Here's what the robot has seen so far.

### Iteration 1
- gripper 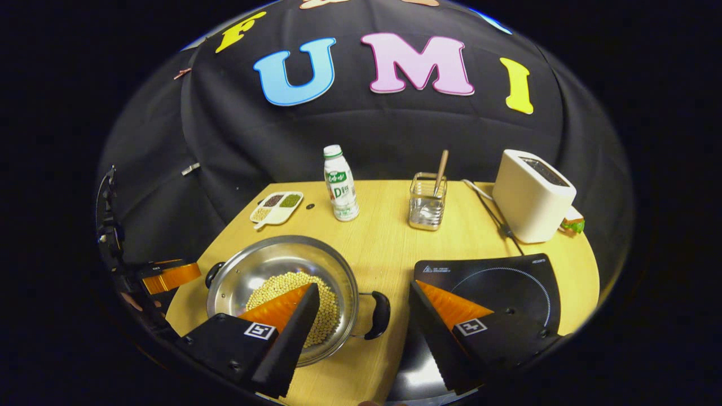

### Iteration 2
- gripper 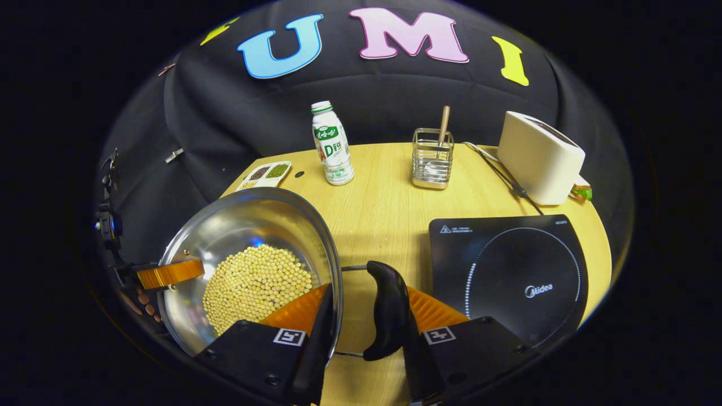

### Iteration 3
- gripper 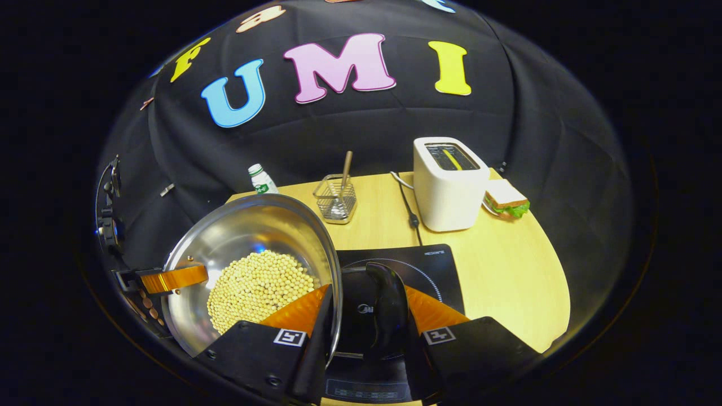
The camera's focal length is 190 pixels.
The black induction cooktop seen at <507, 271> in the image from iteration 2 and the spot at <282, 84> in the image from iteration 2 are 0.804 m apart.
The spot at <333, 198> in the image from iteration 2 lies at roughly 0.376 m from the camera.
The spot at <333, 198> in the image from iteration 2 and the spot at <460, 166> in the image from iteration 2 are 0.328 m apart.
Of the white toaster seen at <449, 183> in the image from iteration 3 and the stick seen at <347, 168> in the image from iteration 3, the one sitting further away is the stick.
